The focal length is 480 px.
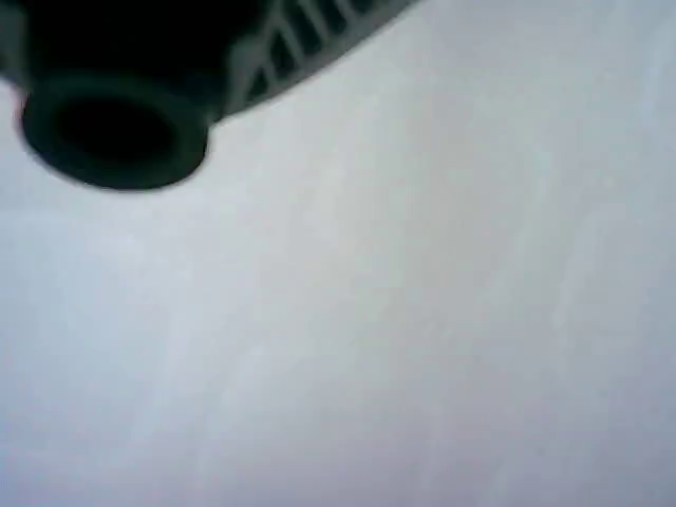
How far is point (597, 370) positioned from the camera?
0.885 ft

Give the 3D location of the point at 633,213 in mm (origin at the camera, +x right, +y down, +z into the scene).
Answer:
(164, -18, 262)

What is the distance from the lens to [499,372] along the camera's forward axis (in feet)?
0.890

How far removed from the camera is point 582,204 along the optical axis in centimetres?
26.2

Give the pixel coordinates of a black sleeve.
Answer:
[111, 131]

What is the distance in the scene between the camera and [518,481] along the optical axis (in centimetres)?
27.6

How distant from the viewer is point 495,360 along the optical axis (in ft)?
0.888

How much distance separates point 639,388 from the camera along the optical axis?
27.0 cm

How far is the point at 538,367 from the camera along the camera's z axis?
0.270 meters

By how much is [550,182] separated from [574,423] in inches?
5.37

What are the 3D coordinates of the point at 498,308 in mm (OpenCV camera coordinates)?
(93, 35, 268)

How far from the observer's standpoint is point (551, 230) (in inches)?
10.40

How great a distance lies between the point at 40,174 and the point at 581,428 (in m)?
0.336

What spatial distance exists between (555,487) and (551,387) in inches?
2.35

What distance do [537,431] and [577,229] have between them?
116 millimetres
